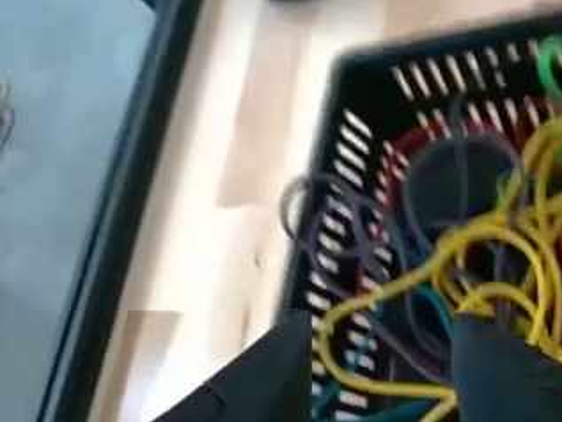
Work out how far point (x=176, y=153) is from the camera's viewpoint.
34.0 cm
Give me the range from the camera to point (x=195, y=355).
26.8 cm
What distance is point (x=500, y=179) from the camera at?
17.2 cm
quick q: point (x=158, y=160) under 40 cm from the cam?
yep
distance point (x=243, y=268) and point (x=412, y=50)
12.8 cm
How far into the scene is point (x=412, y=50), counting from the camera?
19.6 cm
